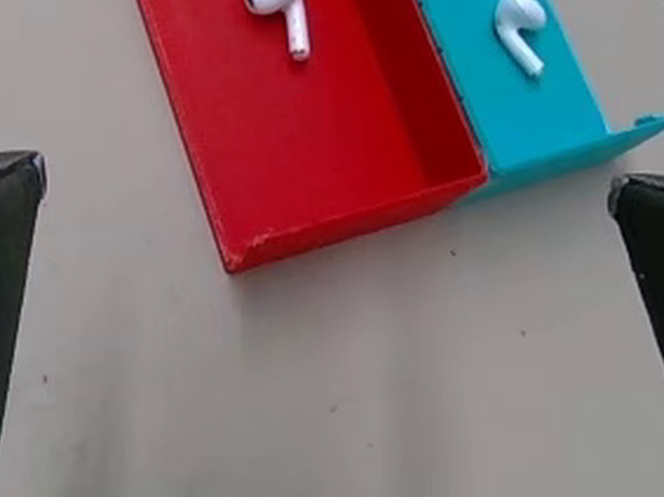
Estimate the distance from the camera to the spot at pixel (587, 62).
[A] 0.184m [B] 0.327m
B
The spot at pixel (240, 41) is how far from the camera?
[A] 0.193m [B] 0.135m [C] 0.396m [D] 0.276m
D
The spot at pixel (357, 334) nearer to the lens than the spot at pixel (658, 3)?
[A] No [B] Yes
B
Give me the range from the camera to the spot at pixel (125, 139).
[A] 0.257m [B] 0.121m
A
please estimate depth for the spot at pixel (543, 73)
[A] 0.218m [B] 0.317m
B
